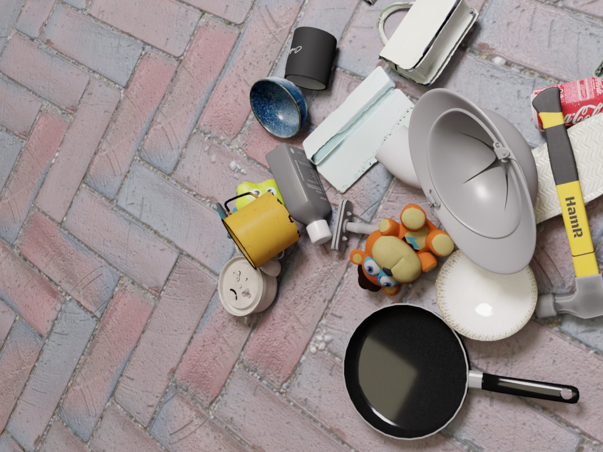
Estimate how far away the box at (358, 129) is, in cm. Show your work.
Edge pixels: (400, 89), (318, 172)
Real size ≈ 20.0 cm
Apparent size = √((400 − 318)² + (172 − 89)²) = 117 px
Focal length ≈ 580 px
Distance = focal length × real size / apparent size = 580 × 20.0 / 117 = 99.1 cm
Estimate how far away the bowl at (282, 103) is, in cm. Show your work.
Edge pixels: (278, 77), (278, 137)
Real size ≈ 10.9 cm
Apparent size = 137 − 77 = 60 px
Distance = focal length × real size / apparent size = 580 × 10.9 / 60 = 105.4 cm
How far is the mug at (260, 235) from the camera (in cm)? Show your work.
Edge pixels: (236, 246), (289, 212)
Real size ≈ 10.3 cm
Apparent size = √((289 − 236)² + (246 − 212)²) = 63 px
Distance = focal length × real size / apparent size = 580 × 10.3 / 63 = 94.8 cm
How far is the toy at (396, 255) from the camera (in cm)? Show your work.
Edge pixels: (361, 287), (432, 223)
Real size ≈ 14.9 cm
Apparent size = √((432 − 361)² + (287 − 223)²) = 96 px
Distance = focal length × real size / apparent size = 580 × 14.9 / 96 = 90.0 cm
